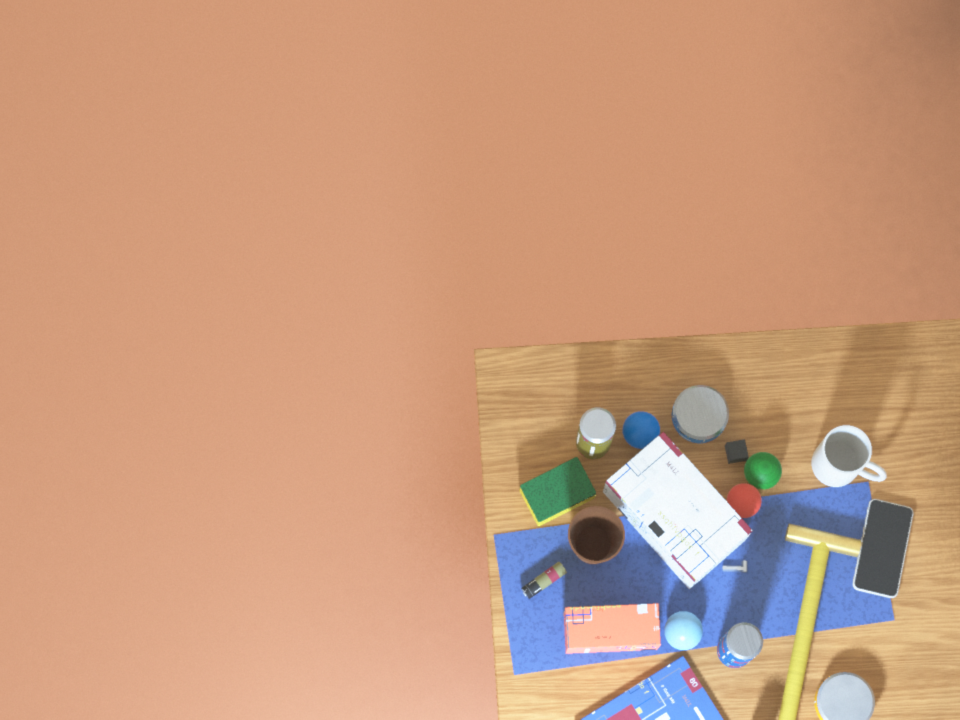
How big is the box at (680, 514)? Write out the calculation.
Real span ≈ 19.7 cm
Edge pixels: (631, 459), (721, 560)
Apparent span = √((721 - 631)² + (560 - 459)²) = 135 px
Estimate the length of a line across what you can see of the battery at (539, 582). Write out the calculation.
Real span ≈ 7.2 cm
Edge pixels: (524, 594), (563, 566)
Apparent span = √((563 - 524)² + (594 - 566)²) = 48 px
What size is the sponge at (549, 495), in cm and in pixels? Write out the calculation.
Real span ≈ 9.9 cm
Edge pixels: (528, 506), (587, 476)
Apparent span = √((587 - 528)² + (506 - 476)²) = 66 px
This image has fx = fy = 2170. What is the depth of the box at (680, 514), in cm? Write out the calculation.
Depth = focal length × real span / apparent span = 2170 × 19.7 / 135 = 316.7 cm
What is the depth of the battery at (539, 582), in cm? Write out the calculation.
Depth = focal length × real span / apparent span = 2170 × 7.2 / 48 = 325.5 cm
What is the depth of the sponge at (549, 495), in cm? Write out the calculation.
Depth = focal length × real span / apparent span = 2170 × 9.9 / 66 = 325.5 cm
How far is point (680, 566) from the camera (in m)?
3.173
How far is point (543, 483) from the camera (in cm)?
324.2
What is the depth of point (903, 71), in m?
4.339
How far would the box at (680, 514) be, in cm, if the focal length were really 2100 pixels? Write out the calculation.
Depth = focal length × real span / apparent span = 2100 × 19.7 / 135 = 306.4 cm
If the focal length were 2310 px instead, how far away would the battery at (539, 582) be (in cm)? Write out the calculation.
Depth = focal length × real span / apparent span = 2310 × 7.2 / 48 = 346.5 cm
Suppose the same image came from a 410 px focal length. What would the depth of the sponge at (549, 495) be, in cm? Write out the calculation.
Depth = focal length × real span / apparent span = 410 × 9.9 / 66 = 61.5 cm
